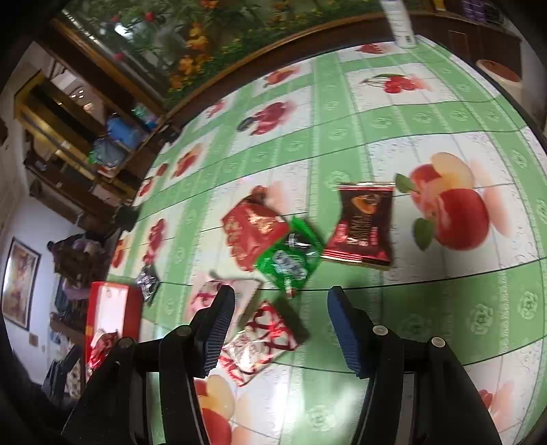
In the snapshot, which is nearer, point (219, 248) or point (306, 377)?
point (306, 377)

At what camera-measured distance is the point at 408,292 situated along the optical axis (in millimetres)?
114

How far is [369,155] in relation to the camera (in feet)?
0.567

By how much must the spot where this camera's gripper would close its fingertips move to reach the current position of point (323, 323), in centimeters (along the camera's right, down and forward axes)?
(3.0, 2.4, 0.5)

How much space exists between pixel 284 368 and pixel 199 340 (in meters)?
0.092

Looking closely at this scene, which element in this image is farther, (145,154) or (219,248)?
(145,154)

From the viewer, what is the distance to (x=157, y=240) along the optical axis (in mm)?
310

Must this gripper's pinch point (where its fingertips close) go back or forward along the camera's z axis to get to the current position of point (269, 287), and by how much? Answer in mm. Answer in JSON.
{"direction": "forward", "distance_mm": 38}

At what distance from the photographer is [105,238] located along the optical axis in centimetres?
318.5

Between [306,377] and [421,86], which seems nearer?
[306,377]

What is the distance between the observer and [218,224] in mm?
237

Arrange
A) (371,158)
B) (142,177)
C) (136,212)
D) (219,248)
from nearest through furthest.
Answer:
1. (371,158)
2. (219,248)
3. (136,212)
4. (142,177)

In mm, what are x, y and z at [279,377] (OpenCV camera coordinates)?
(1, 104, 130)

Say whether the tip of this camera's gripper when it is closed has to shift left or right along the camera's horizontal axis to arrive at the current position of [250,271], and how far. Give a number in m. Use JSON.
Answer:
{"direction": "left", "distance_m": 0.026}

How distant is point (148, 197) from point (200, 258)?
1.096 feet

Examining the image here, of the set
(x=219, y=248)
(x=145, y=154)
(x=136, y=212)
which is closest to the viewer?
(x=219, y=248)

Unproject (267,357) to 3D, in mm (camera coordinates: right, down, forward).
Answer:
(-8, 86, 130)

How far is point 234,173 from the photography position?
0.266m

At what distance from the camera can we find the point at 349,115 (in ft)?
0.689

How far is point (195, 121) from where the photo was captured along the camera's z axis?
0.517m

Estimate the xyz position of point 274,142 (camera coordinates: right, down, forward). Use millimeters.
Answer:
(-7, -122, 256)

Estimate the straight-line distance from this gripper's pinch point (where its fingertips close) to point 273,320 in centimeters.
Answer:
2.6

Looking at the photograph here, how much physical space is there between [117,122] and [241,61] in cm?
109.0

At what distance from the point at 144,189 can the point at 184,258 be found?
1.274 feet

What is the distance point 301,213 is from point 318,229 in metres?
0.024

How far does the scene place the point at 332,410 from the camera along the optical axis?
10.1 centimetres

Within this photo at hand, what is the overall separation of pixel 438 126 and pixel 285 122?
199 mm
